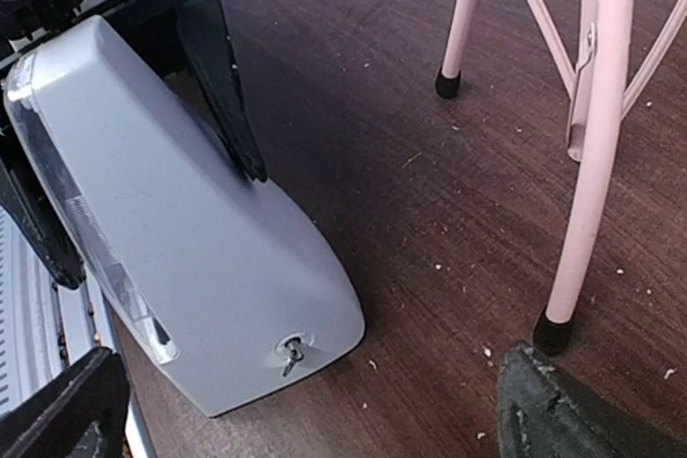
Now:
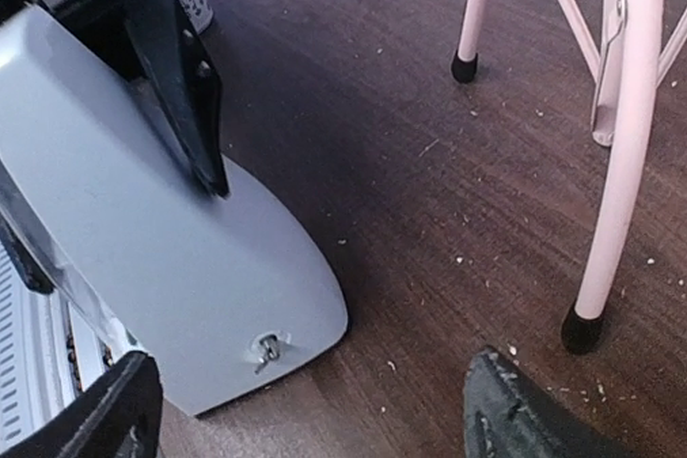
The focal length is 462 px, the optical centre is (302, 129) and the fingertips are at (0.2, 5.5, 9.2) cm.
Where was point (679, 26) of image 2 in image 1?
[653, 49]
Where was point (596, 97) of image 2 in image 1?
[570, 116]
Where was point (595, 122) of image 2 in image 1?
[570, 140]
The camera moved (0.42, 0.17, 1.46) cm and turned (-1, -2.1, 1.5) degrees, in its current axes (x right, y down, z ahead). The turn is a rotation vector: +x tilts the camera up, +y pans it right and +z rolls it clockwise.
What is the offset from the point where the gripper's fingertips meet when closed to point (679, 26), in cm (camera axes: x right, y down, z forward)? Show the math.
In image 1: (653, 49)
Lens distortion: too large to triangulate
Estimated depth ≈ 17.8 cm
Right of the camera ≈ 19.4 cm
Down from the camera ≈ -5.3 cm
Offset = (right, down, depth) - fingertips = (19.4, -5.3, 17.8) - (0.2, 5.5, 9.2) = (19.2, -10.8, 8.6) cm
Would the fingertips close on that exact spot? no
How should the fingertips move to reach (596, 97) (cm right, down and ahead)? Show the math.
In image 1: (570, 116)
Lens distortion: too large to triangulate
Estimated depth ≈ 22.1 cm
Right of the camera ≈ 16.4 cm
Down from the camera ≈ -1.8 cm
Offset = (right, down, depth) - fingertips = (16.4, -1.8, 22.1) - (0.2, 5.5, 9.2) = (16.2, -7.3, 12.9) cm
Would the fingertips close on that exact spot? no
